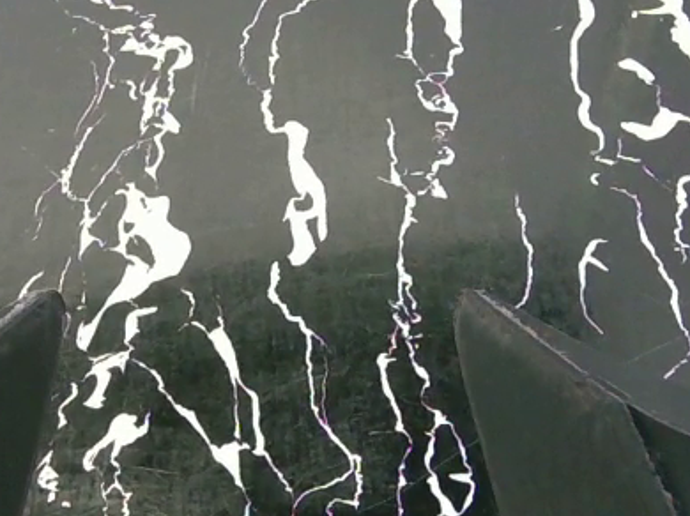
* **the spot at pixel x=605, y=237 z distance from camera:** 0.21 m.
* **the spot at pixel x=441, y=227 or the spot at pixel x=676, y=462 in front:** The spot at pixel x=676, y=462.
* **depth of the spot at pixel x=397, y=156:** 0.22 m.
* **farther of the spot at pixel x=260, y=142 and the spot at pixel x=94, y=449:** The spot at pixel x=260, y=142.
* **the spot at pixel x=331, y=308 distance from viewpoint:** 0.21 m.
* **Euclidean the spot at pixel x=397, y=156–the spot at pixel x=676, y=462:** 0.16 m.
